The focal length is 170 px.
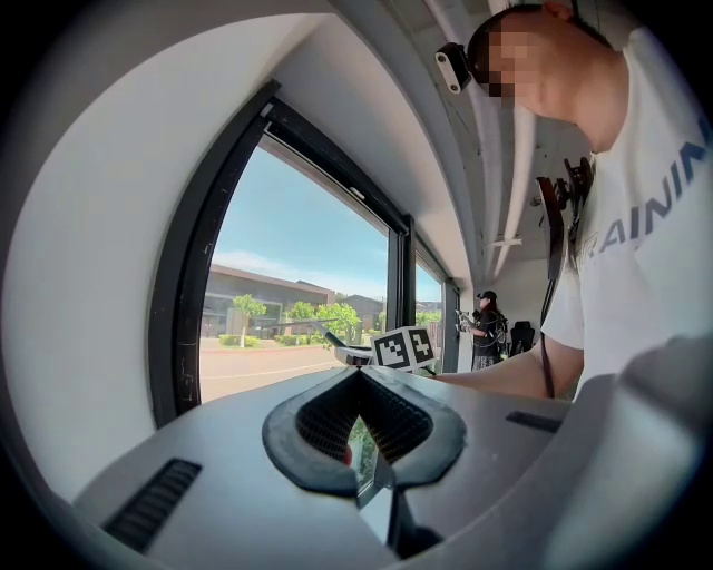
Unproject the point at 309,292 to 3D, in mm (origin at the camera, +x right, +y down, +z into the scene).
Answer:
(-156, 27, 533)

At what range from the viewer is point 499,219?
1.25m

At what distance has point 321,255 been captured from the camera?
0.57 meters

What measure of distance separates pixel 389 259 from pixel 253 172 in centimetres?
74.7

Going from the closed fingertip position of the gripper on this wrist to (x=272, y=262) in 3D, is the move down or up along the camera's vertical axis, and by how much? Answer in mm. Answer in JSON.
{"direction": "up", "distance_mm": 115}

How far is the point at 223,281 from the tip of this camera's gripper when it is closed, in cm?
39.7

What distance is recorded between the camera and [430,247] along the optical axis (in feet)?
4.59

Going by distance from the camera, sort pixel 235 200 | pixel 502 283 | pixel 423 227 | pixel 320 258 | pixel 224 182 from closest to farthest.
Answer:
pixel 224 182 < pixel 235 200 < pixel 320 258 < pixel 423 227 < pixel 502 283

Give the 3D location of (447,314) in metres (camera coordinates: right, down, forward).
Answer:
(1.288, 0.440, 2.231)

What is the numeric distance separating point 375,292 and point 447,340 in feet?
6.79

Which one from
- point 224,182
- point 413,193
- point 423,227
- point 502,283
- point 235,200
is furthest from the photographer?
point 502,283

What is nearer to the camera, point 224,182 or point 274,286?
point 224,182

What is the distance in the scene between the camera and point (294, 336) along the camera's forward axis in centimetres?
48.8

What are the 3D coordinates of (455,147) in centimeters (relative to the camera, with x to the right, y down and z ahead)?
(51.1, -71.6, 66.5)

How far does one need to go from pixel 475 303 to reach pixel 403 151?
123.90 inches

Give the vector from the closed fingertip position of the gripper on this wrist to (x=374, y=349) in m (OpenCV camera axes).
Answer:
(0.020, 0.052, 0.152)

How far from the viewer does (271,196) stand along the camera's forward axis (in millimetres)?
437

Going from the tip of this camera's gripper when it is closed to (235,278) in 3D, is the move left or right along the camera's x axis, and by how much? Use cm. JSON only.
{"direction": "left", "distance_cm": 30.7}

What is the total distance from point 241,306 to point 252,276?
0.272 feet

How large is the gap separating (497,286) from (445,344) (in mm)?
2199

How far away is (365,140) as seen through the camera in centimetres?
51.6

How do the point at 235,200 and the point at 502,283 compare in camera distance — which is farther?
the point at 502,283

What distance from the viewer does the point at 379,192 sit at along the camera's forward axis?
745 mm

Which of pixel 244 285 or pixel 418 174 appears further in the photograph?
pixel 418 174

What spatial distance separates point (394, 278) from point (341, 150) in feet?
2.12

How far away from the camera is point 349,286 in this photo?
680 millimetres

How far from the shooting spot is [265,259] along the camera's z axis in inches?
16.89
